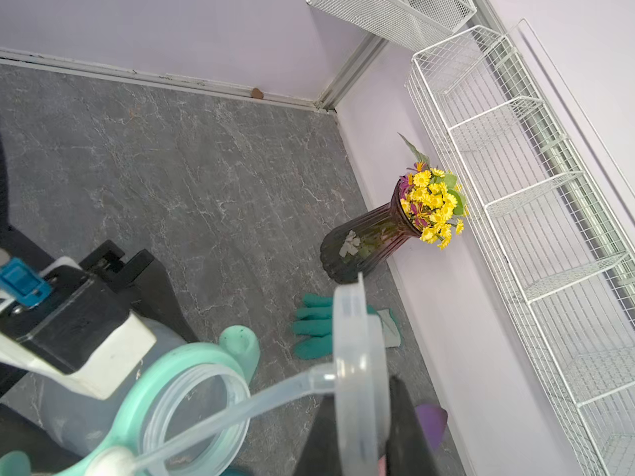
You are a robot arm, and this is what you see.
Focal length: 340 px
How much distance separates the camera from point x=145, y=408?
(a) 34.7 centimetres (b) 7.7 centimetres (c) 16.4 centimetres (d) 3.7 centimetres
c
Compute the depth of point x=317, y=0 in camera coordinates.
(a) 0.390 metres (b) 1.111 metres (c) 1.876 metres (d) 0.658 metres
a
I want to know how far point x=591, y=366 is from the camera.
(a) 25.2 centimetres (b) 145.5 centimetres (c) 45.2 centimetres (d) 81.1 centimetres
c
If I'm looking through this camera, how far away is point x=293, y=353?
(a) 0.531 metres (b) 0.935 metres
a
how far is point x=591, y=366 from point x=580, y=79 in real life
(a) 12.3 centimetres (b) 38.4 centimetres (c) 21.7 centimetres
b
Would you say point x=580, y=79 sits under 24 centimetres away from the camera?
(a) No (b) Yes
a
